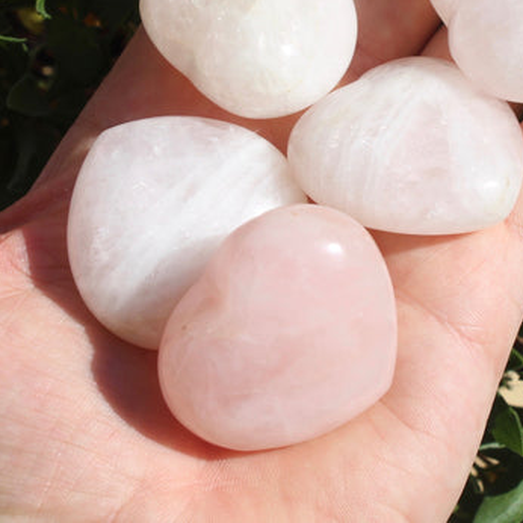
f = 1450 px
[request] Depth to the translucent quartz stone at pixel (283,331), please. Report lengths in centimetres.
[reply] around 24.4 centimetres
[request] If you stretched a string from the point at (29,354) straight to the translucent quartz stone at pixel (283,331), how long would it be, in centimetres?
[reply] around 4.5 centimetres
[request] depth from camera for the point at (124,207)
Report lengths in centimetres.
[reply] around 26.0 centimetres
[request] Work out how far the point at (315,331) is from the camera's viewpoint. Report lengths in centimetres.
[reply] around 24.4 centimetres
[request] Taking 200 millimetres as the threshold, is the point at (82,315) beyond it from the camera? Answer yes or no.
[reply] yes
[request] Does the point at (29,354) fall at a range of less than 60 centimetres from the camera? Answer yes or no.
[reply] yes
